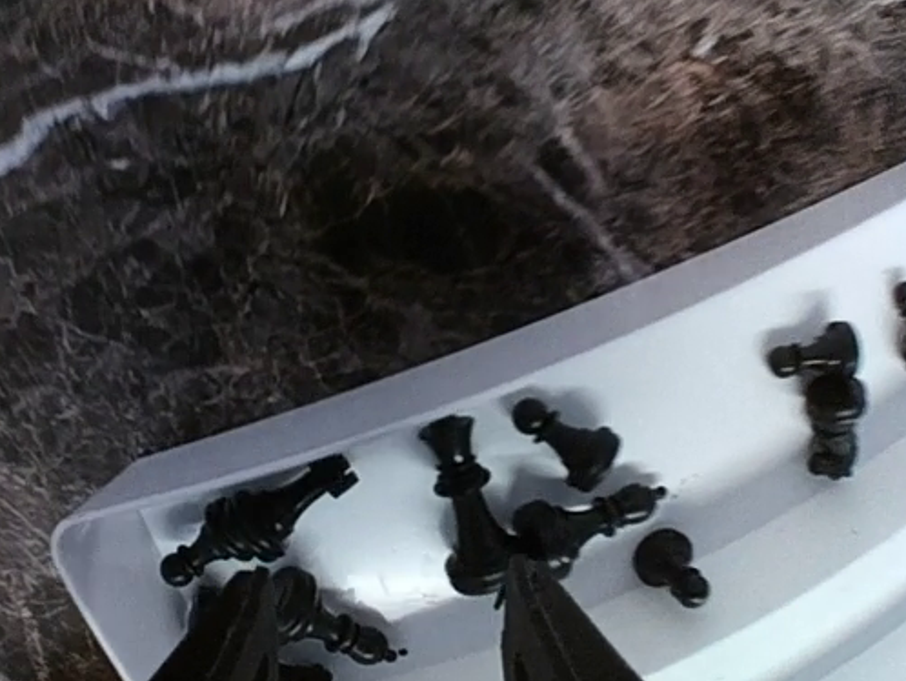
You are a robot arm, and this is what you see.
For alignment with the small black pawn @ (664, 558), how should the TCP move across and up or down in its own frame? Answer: right by 0.068 m / down by 0.031 m
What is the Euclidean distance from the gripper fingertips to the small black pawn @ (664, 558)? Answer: 0.080 m
